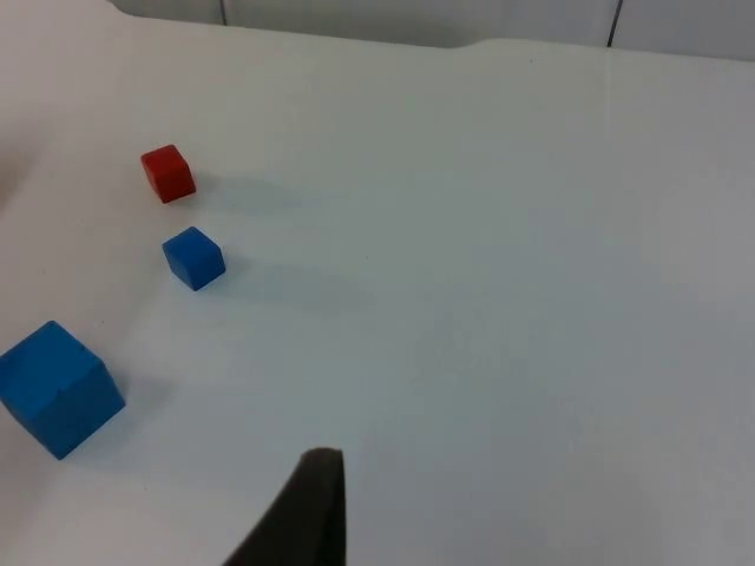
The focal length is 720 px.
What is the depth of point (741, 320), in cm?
49.4
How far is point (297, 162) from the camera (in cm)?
60.7
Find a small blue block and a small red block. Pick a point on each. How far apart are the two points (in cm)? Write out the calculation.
Small blue block: at (192, 254), depth ≈ 49.9 cm
Small red block: at (166, 168), depth ≈ 55.7 cm
Gap in the image plane ≈ 7.8 cm
Depth gap = 55.7 − 49.9 = 5.8 cm
Straight-line distance = √(gap in the image plane² + depth gap²) = √(7.8² + 5.8²) = 9.7 cm
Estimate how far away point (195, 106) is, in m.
0.658
